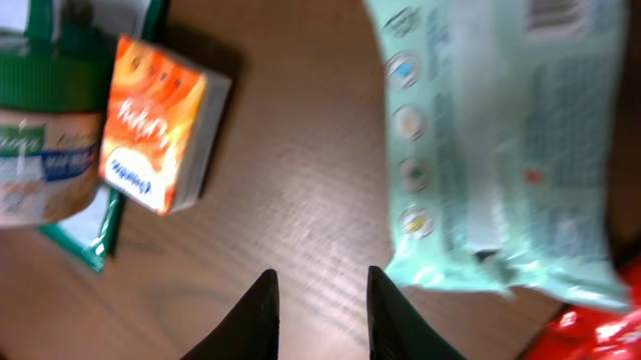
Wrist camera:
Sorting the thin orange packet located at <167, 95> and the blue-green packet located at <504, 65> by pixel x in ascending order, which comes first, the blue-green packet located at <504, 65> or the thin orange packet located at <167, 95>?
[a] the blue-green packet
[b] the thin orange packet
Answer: b
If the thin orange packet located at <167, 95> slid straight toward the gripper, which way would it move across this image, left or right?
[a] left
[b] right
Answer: b
